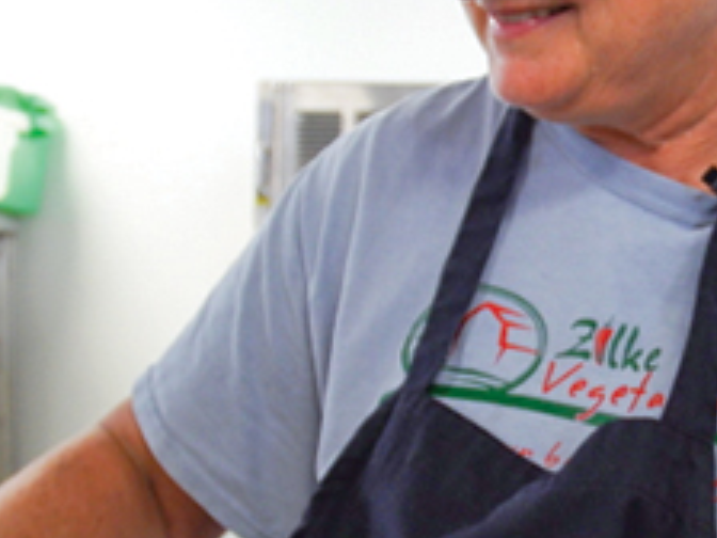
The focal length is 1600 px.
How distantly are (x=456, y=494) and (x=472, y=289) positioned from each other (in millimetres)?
138

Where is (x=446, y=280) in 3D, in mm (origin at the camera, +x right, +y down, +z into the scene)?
(57, 7, 1054)

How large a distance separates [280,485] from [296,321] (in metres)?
0.12

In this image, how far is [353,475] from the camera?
1057 millimetres

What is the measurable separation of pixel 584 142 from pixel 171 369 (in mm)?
333

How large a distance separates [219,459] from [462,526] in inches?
9.4

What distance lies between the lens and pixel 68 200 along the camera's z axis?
381 centimetres

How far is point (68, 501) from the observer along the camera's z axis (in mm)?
1162

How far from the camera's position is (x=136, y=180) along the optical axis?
149 inches

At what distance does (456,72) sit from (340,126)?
389 millimetres

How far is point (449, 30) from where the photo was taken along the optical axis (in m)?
3.65

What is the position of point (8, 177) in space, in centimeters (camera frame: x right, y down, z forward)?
(-71, -19, 360)

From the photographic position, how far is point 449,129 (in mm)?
1148

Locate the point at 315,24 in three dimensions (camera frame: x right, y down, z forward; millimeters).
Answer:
(-88, -547, 3709)

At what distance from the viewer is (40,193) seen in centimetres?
382

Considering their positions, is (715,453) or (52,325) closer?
(715,453)

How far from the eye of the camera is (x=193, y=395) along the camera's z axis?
1.16 m

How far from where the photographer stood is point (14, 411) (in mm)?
3816

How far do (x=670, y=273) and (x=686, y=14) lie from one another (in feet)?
0.53
